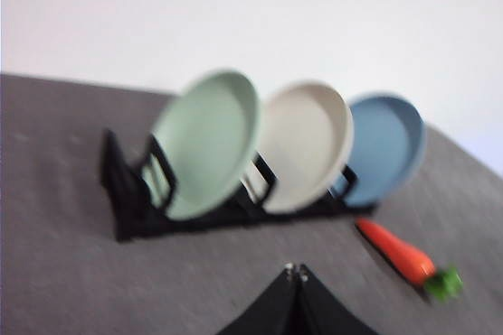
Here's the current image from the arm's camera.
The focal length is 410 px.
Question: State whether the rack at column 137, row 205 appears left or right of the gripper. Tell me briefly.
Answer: Left, no doubt.

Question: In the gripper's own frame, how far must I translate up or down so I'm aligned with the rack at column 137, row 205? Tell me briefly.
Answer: Shift 11.1 centimeters down.

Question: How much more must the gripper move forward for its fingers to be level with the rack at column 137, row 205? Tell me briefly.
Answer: About 33.9 centimeters, forward only.

